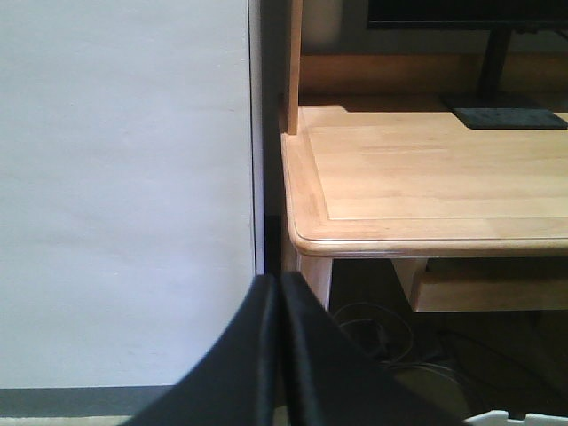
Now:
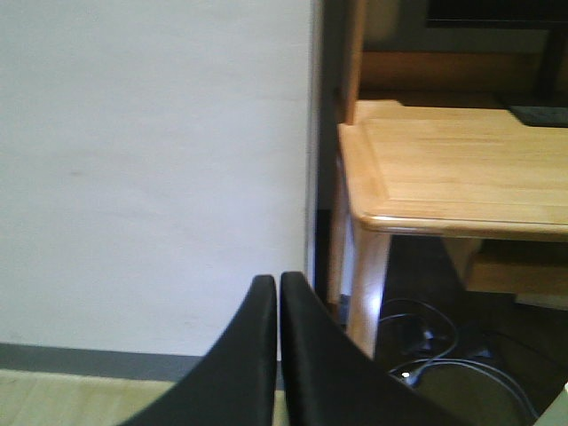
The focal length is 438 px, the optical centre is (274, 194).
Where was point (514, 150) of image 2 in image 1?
[458, 157]
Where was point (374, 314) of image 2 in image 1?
hidden
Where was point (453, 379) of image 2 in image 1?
[412, 383]
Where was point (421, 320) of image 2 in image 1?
[376, 325]
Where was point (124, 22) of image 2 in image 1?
[33, 28]
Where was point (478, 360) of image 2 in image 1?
[434, 362]
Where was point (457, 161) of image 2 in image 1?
[401, 172]
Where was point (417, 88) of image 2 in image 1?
[362, 92]
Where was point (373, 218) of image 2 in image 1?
[311, 243]
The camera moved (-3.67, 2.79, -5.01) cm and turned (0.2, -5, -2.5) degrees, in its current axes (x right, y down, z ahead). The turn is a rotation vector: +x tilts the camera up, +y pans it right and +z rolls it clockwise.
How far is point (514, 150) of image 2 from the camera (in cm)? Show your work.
In image 1: (458, 157)
Lens distortion: small
Corrected for the turn = (458, 157) rotated by (-0.2, 5, 2.5) degrees = (506, 166)
Disparity in y = 166 − 150 = 16 px
Pixels from centre = 166 − 194 = -28 px
Depth = (focal length × move down − pixels from centre × move ahead) ÷ disparity = (438 × 2.79 − (-28) × (-5.01)) ÷ 16 = (1222.02 − 140.28) ÷ 16 = 1081.74 ÷ 16 = 67.6 cm
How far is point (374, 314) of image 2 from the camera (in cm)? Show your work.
In image 1: hidden, so can't triangulate
Depth ≈ 60.9 cm
